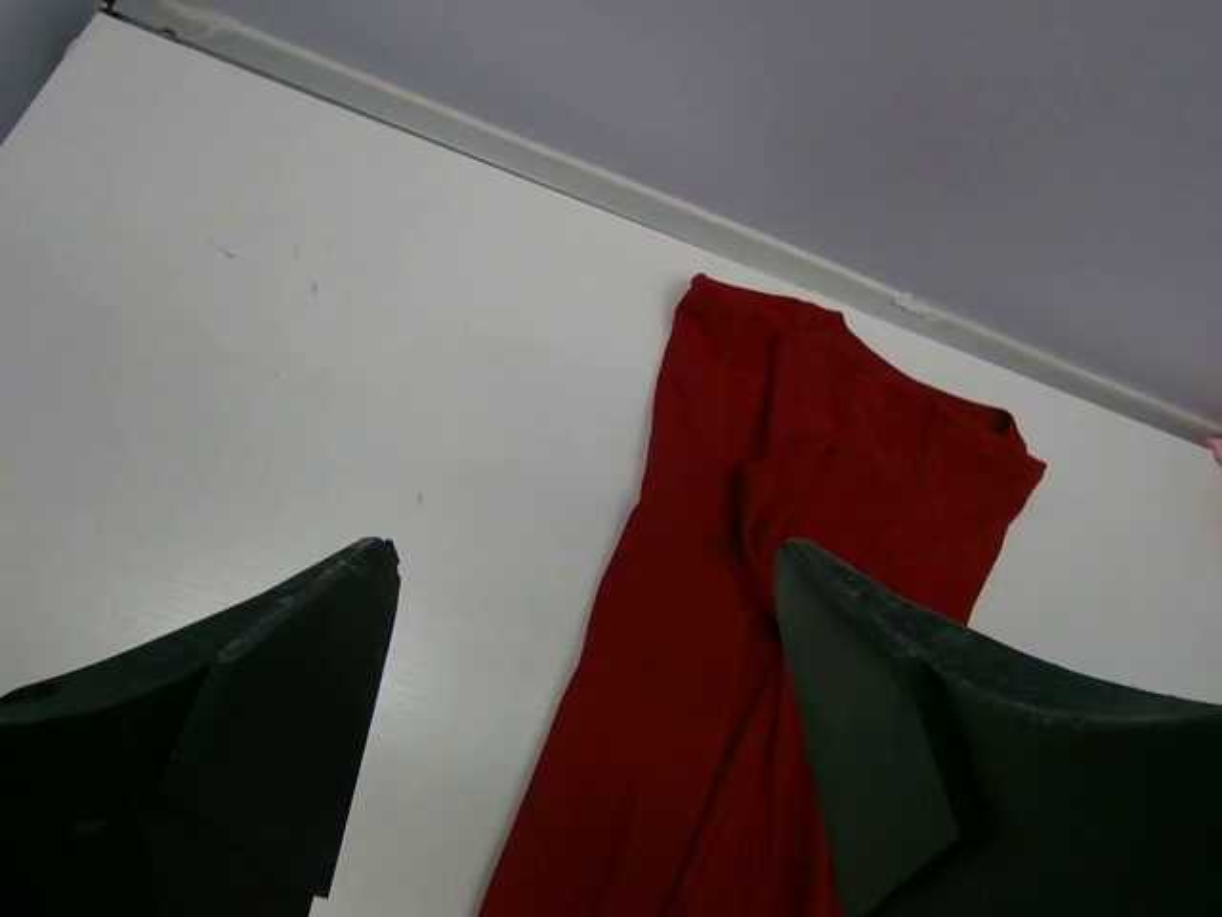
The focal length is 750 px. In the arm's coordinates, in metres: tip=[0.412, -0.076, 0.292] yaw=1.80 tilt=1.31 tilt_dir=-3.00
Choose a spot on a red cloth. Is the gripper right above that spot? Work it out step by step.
Red cloth: at (669, 807)
Where the gripper would land: (442, 698)
Error right in the image ~ 0.123 m
Error up in the image ~ -0.052 m
Image right, in the arm's axes = (cos(yaw), sin(yaw)) = (cos(1.80), sin(1.80)) = (-0.227, 0.974)
Image up, in the arm's axes = (-sin(yaw), cos(yaw)) = (-0.974, -0.227)
Move = error right * image right + error up * image up = 0.123 * (-0.227, 0.974) + (-0.052) * (-0.974, -0.227) = (0.023, 0.132) m
Goal = tip + move = (0.412, -0.076) + (0.023, 0.132) = (0.435, 0.056) m
Length of the move = sqrt(0.023**2 + 0.132**2) = 0.134 m
Lined up (within 0.02 m)? 0.134 >= 0.02, so no
